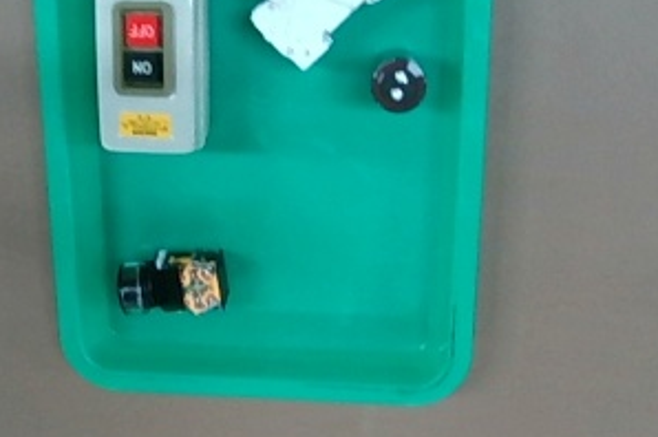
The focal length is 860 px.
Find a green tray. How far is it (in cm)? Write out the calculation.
Pixel: (440, 314)
Endpoints: (43, 126), (489, 126)
Size in pixels = 489 − 43 = 446 px
Actual size ≈ 26.4 cm
Depth = focal length × actual size ÷ size in pixels = 860 × 26.4 ÷ 446 = 50.9 cm
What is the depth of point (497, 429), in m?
0.570
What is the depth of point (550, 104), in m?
0.510
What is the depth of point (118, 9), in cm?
47.3
